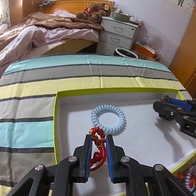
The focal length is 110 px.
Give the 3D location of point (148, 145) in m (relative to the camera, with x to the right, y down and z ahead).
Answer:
(0.081, 0.075, 0.150)

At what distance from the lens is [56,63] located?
267 mm

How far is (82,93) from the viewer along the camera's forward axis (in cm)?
17.3

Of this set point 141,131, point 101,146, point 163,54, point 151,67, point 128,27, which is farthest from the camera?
point 163,54

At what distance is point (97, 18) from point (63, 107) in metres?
1.201

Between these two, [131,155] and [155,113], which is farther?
[155,113]

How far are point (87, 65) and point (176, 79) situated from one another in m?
0.334

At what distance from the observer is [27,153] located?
114 mm

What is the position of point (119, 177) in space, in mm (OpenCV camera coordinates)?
(15, 53, 60)

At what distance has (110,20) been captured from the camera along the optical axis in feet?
3.180

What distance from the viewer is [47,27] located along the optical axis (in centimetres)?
67.4

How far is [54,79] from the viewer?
8.90 inches

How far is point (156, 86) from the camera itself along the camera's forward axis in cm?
27.6

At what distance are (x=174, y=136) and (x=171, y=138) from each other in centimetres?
1.2

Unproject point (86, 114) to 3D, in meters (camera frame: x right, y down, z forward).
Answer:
(-0.018, 0.027, 0.174)

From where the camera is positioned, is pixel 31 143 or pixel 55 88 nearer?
pixel 31 143

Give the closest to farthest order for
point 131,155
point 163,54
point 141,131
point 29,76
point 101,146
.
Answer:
point 101,146
point 131,155
point 141,131
point 29,76
point 163,54

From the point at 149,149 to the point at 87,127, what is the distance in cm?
10.5

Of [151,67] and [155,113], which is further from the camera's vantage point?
[151,67]

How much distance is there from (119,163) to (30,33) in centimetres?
70.3

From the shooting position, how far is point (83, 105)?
183 mm

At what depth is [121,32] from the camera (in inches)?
40.32

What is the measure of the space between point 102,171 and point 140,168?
7.4cm
